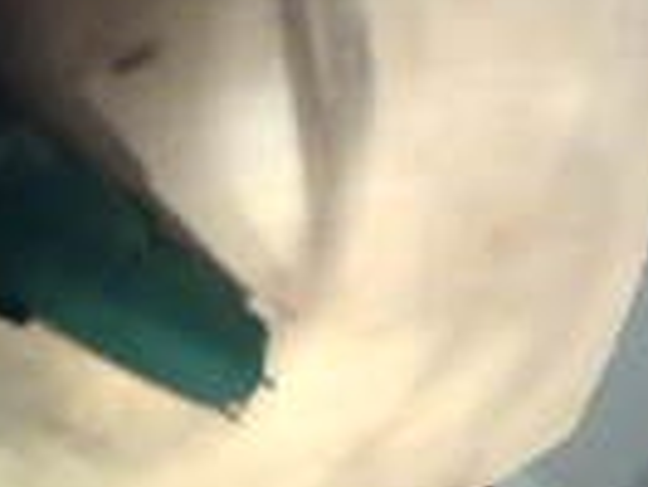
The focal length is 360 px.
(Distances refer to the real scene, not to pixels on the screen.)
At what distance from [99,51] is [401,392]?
0.147 m

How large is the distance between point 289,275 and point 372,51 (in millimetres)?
59

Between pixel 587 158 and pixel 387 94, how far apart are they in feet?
0.301

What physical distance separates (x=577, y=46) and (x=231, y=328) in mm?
130

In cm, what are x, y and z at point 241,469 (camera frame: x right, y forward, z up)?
(-3.4, 13.9, -9.4)

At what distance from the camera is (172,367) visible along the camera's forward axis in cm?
6.8

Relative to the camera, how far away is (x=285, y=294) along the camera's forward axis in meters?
0.099

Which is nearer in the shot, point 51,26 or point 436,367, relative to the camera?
point 51,26

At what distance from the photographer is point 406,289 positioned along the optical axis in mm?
114

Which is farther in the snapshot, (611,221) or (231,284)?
(611,221)

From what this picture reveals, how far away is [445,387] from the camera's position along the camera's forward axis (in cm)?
15.1

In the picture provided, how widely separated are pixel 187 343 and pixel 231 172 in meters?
0.036

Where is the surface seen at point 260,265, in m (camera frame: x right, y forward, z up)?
(-0.016, 0.092, -0.006)

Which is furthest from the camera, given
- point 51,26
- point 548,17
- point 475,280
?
point 475,280

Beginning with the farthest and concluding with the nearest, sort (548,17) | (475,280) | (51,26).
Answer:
(475,280) > (548,17) > (51,26)

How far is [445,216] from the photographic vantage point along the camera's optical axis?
0.104 m

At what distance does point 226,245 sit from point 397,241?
0.047 meters

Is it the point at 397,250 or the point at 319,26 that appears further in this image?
the point at 397,250

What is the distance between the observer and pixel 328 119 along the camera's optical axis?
0.079 m

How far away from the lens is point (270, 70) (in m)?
0.069

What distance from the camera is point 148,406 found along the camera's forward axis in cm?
11.1

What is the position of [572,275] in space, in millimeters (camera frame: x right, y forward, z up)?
(112, 147, -18)

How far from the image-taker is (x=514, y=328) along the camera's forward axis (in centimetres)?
14.9
